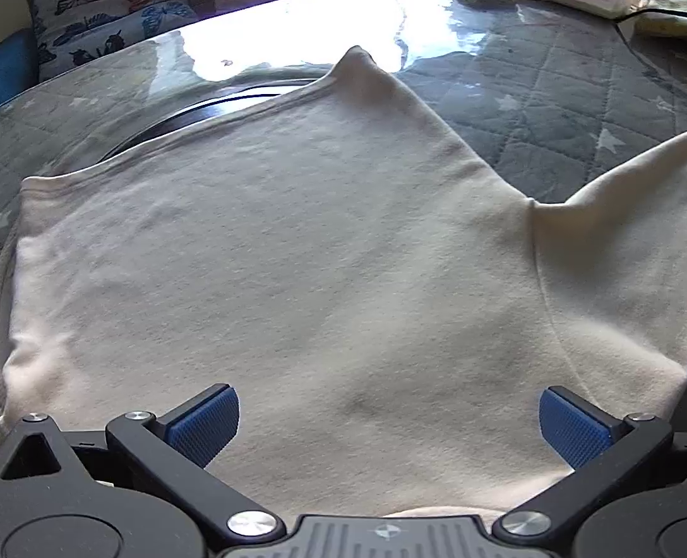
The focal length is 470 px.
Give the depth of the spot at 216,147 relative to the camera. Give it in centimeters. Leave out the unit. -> 30.5
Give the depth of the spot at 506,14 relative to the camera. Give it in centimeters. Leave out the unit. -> 40.6
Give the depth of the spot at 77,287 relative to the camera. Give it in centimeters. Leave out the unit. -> 24.3
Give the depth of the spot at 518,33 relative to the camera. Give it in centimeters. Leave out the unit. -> 37.2
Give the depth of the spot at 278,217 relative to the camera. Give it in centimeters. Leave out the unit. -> 25.2
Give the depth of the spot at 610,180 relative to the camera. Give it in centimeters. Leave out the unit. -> 22.0
